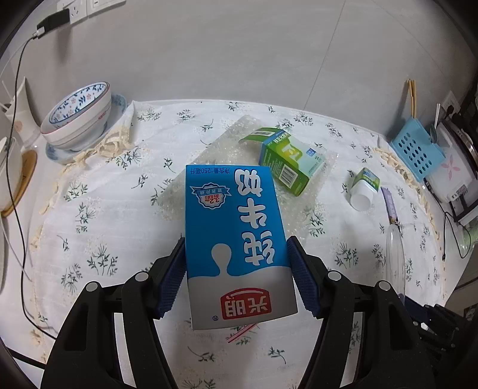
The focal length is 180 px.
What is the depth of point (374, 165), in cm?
32.6
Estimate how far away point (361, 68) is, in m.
0.26
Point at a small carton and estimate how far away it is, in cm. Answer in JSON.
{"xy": [239, 276], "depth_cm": 9.9}
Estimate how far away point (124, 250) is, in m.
0.18
